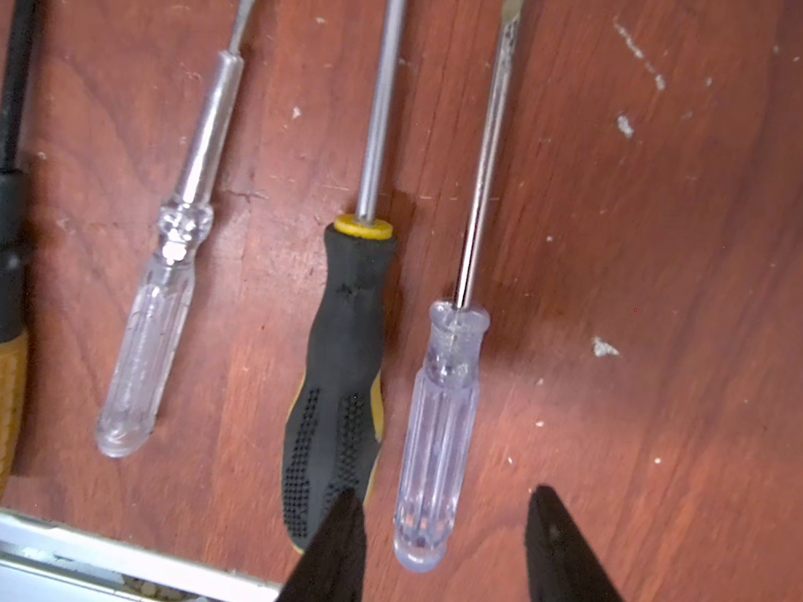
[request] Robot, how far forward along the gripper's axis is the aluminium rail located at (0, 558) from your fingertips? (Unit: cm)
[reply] About 3.8 centimeters.
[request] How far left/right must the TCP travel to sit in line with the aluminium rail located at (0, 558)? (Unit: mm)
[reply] 152 millimeters left.
